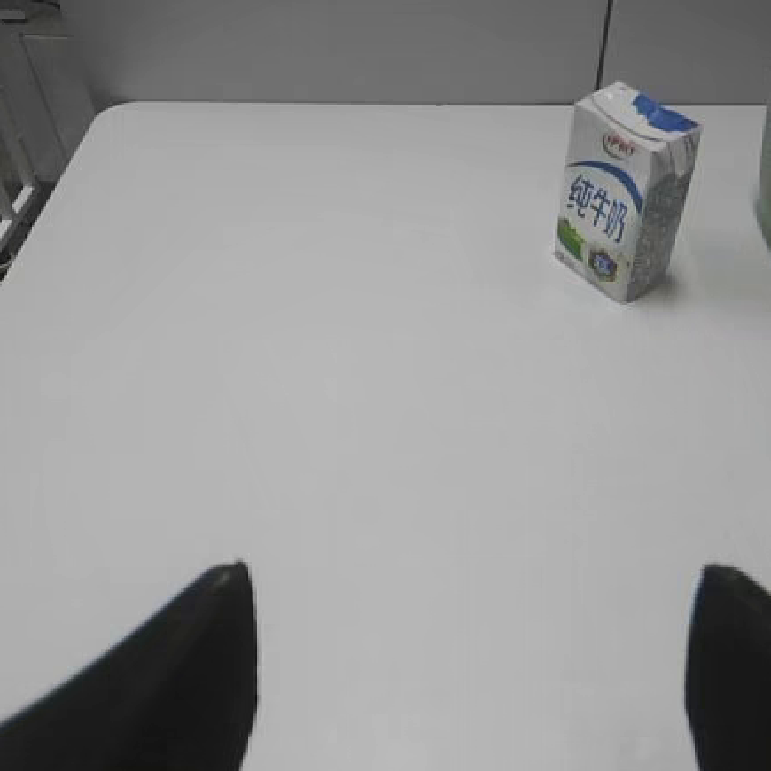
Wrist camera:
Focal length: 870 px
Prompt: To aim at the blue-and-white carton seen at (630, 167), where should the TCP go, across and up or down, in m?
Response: right by 0.089 m, then up by 0.026 m

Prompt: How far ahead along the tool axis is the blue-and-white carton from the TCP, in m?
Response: 0.381 m

